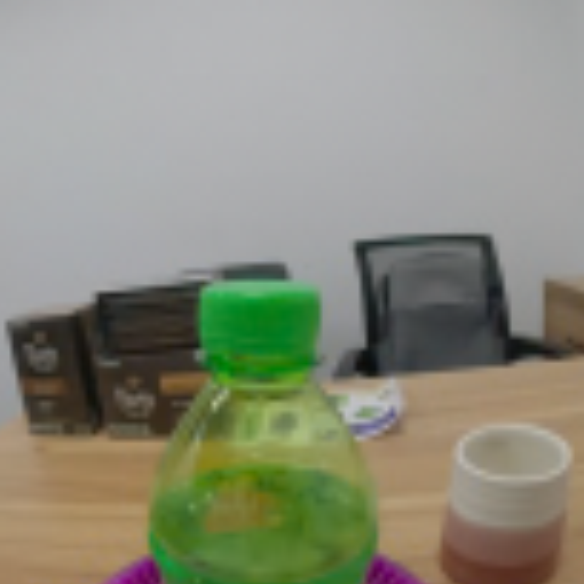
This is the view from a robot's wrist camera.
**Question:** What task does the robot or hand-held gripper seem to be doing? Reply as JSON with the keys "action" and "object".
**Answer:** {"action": "grasping or holding", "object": "bottle"}

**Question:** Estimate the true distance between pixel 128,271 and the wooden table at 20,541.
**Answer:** Close to 143.2 cm.

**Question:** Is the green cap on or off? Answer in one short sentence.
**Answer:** The green cap is on.

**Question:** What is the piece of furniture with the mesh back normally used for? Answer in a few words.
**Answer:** Sitting on

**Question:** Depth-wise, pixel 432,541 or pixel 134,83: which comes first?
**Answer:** I'd say pixel 432,541.

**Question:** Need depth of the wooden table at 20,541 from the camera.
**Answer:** That's 32.0 cm.

